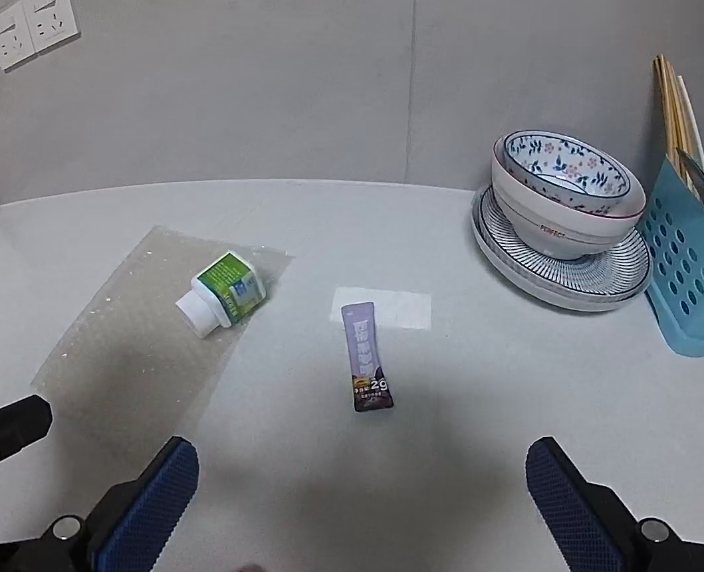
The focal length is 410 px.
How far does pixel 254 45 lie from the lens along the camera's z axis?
360mm

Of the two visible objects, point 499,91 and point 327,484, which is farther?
point 499,91

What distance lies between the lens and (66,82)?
1.262ft

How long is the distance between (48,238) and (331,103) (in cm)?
41.7

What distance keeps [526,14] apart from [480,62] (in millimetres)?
70

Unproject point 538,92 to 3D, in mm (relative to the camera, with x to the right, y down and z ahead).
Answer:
(185, -201, 353)

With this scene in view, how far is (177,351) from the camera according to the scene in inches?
12.53

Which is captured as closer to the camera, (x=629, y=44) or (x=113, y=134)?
(x=629, y=44)

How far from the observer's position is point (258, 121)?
1.405 feet

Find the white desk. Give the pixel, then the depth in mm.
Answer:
(489, 429), 265 mm

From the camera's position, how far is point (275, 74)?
383 millimetres

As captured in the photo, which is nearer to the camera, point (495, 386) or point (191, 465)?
point (191, 465)

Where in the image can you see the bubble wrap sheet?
(137, 349)

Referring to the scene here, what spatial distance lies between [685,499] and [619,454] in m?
0.08

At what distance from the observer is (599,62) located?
1.013 feet

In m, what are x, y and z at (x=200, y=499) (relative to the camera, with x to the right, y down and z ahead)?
(-0.105, 0.141, 0.237)

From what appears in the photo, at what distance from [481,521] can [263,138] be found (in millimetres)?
431

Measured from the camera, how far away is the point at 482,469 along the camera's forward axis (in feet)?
0.81

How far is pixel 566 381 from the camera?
0.29 meters
